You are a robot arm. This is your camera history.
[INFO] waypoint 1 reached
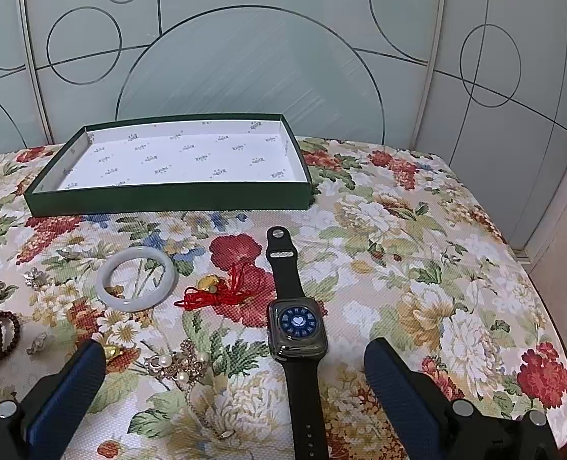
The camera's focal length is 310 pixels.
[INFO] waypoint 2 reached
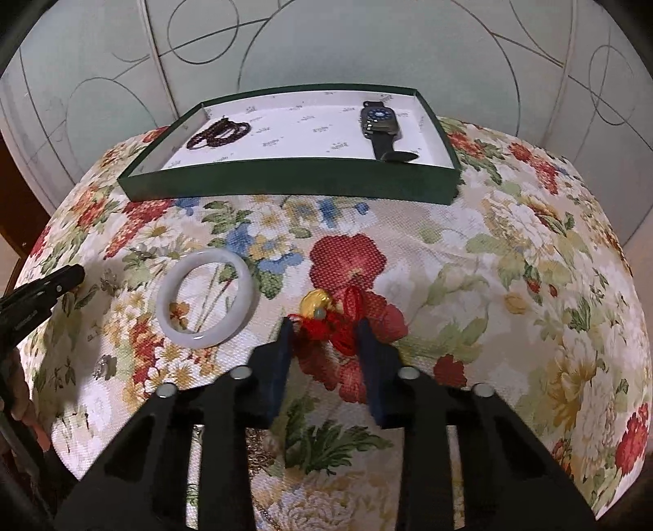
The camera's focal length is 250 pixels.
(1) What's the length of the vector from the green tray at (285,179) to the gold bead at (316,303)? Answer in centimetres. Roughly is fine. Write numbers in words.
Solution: Ten centimetres
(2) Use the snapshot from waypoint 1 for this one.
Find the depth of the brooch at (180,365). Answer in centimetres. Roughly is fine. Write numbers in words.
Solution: Nineteen centimetres
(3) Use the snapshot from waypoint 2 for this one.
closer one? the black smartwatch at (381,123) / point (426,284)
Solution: Point (426,284)
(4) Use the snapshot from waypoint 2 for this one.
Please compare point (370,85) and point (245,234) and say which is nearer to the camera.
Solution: Point (245,234)
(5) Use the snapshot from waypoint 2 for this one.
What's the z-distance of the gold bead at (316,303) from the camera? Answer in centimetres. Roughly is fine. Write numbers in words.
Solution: Thirteen centimetres
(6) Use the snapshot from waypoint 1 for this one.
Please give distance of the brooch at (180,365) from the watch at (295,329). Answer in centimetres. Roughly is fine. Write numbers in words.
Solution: Eight centimetres
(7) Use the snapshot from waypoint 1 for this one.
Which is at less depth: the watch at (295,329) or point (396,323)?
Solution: The watch at (295,329)
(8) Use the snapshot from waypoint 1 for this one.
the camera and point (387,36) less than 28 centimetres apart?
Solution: No
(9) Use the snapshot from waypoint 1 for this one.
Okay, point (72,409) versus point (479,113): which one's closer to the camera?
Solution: Point (72,409)
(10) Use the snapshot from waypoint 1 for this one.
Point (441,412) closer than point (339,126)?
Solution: Yes
